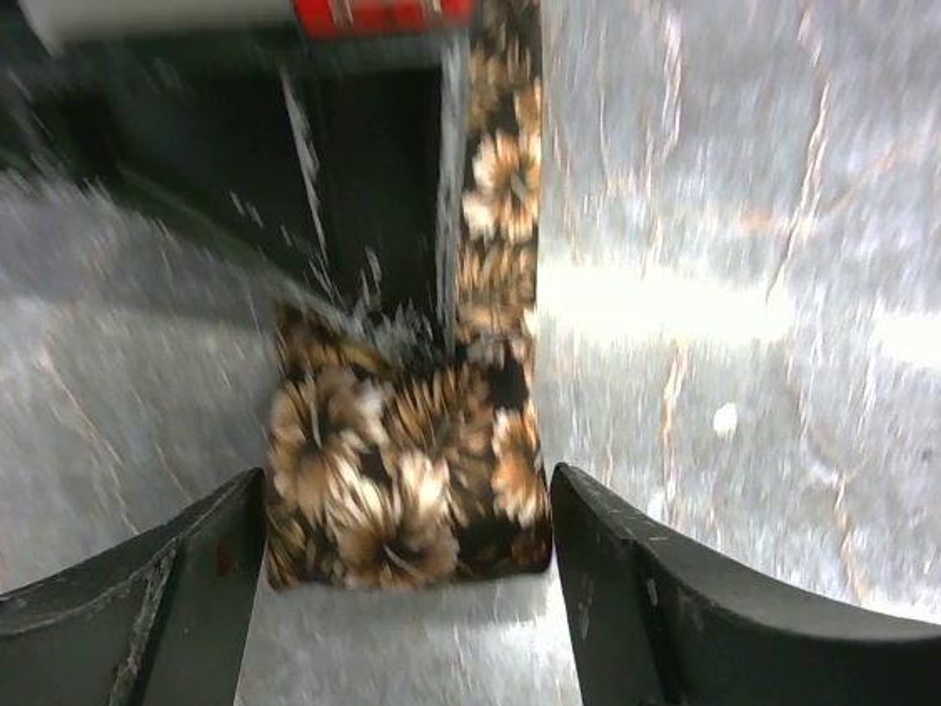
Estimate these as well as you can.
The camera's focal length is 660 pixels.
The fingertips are 0.020 metres off the tabletop.
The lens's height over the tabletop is 0.168 metres.
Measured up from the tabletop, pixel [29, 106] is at 0.077 metres.
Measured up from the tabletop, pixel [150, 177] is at 0.058 metres.
